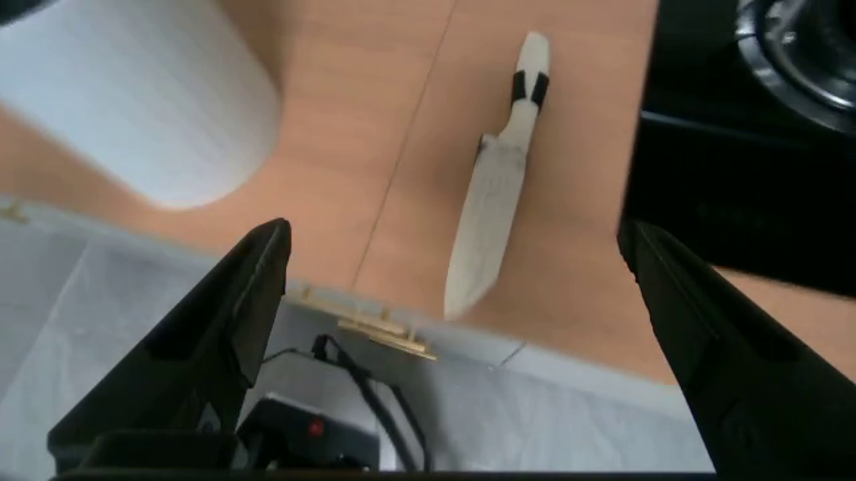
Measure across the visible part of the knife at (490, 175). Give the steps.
Real size ~ 4.3 cm
Opposite edges: (473, 171), (522, 184)
Apparent size = sqrt((522 - 473)**2 + (184 - 171)**2) = 51 px
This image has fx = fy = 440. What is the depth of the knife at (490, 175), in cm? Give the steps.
Distance = focal length * real size / apparent size = 440 * 4.3 / 51 = 37.1 cm
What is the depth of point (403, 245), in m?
0.375
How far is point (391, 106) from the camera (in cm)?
42.3
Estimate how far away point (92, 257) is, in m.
1.300
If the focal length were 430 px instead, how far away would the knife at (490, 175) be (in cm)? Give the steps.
Distance = focal length * real size / apparent size = 430 * 4.3 / 51 = 36.3 cm
